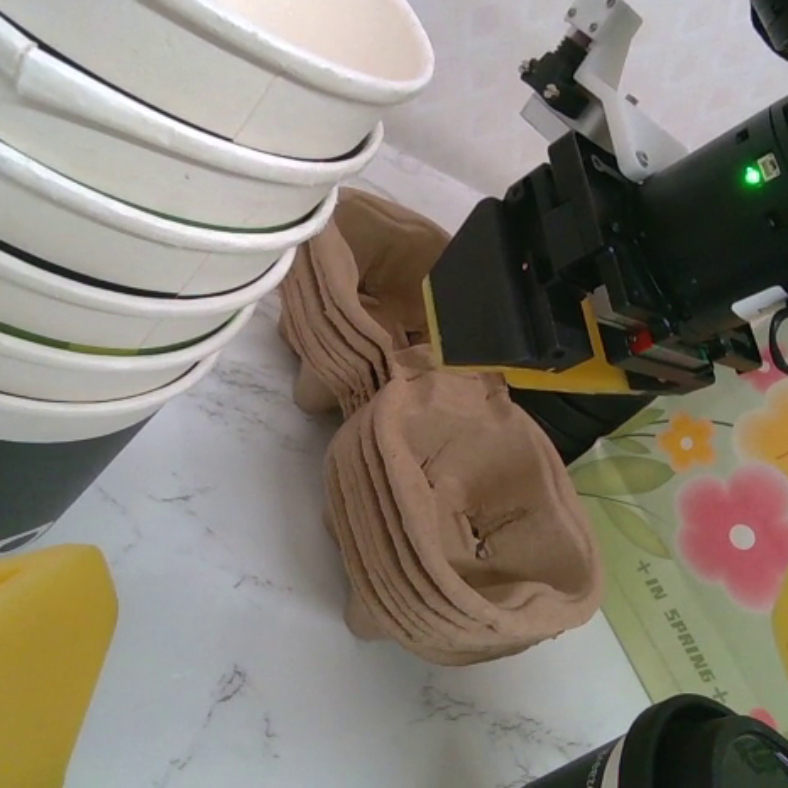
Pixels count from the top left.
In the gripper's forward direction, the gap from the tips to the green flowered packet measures 190 millimeters.
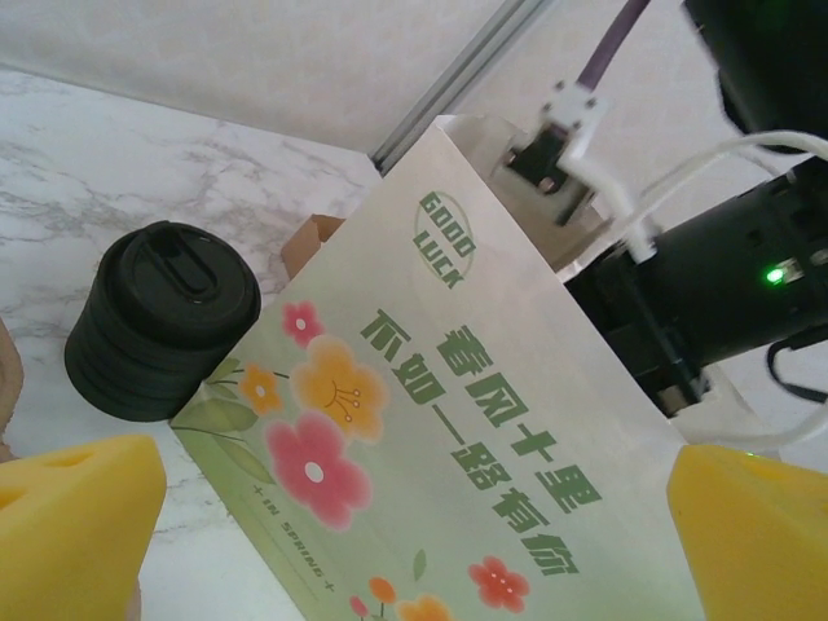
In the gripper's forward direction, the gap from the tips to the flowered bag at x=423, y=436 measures 100 millimeters.
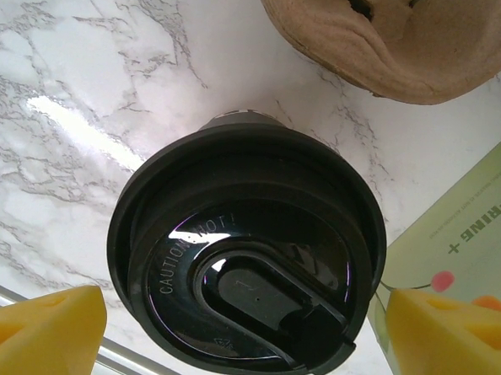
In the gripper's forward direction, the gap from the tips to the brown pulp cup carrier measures 89 millimeters.
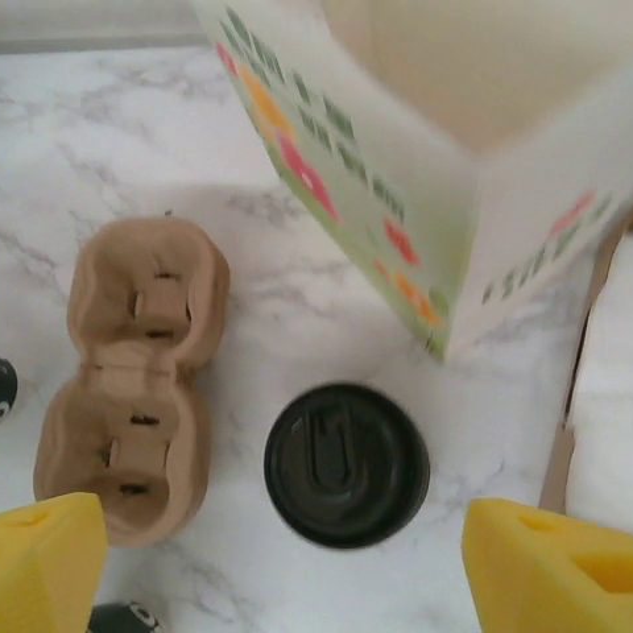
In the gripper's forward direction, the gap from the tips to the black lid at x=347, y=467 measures 141 millimeters.
